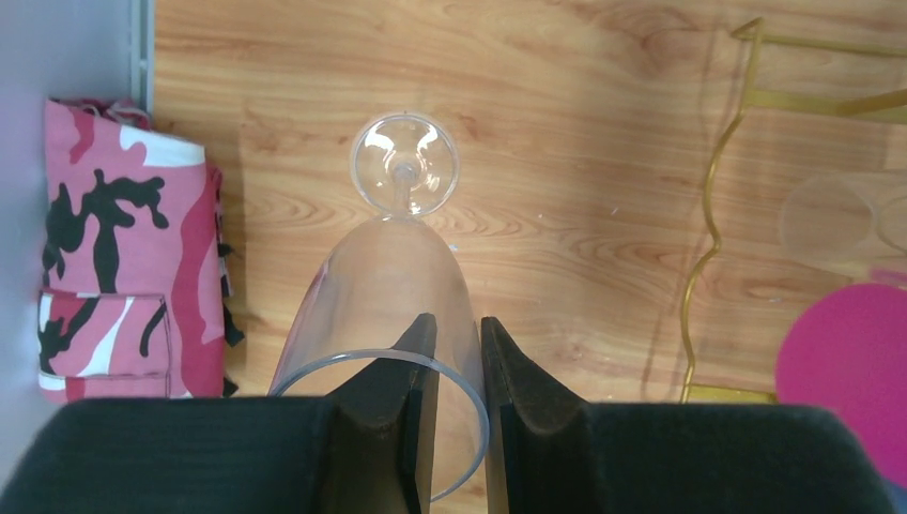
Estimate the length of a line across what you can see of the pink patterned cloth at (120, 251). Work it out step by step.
Physical span: about 14.1 cm
Edge pixels: (44, 251), (216, 251)
Span in the image = 216 - 44 = 172 px
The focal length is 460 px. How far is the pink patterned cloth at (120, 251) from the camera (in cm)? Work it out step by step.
Depth = focal length * physical span / span in the image = 460 * 14.1 / 172 = 37.7 cm
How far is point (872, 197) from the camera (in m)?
0.384
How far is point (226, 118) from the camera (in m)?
0.408
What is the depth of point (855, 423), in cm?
19.2
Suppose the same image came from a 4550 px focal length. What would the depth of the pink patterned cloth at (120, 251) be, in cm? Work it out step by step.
Depth = focal length * physical span / span in the image = 4550 * 14.1 / 172 = 373.0 cm
